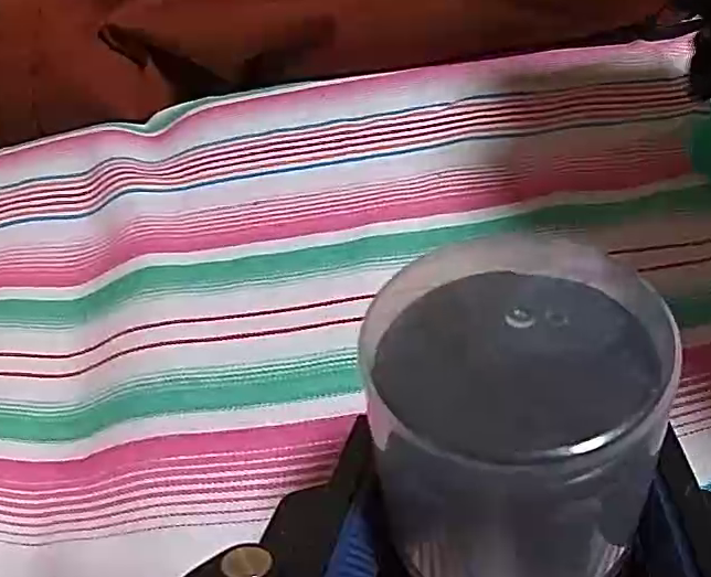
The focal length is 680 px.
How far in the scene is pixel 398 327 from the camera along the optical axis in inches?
3.46

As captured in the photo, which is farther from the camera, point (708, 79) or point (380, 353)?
point (708, 79)

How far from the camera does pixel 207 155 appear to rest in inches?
10.32

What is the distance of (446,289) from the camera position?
0.297ft

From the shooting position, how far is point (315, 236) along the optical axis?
0.212 metres

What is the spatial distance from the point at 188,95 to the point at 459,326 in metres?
0.274

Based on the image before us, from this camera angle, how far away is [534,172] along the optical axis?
8.66 inches

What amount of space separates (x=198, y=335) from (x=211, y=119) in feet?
0.432

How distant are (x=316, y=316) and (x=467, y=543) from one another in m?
0.107

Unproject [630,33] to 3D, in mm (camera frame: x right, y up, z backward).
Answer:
(129, 124, -291)

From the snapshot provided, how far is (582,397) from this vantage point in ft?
0.246

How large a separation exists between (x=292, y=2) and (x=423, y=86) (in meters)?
0.074

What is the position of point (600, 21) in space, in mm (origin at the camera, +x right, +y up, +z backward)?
(108, 123, -280)

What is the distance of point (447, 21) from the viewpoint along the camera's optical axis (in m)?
0.279

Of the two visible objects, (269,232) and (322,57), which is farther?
(322,57)

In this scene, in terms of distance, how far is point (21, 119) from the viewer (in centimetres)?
31.5

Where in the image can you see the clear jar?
(516, 421)

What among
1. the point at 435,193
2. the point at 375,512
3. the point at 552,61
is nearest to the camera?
the point at 375,512
